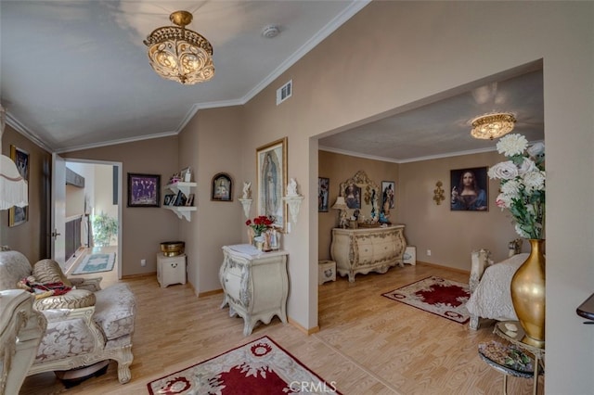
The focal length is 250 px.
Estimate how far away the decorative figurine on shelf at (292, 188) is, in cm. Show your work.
Edges: (292, 178), (292, 196)
True size ≈ 20.7 cm
Size in the image = 196 - 178 = 18 px
Depth = focal length * true size / size in the image = 250 * 20.7 / 18 = 287.5 cm
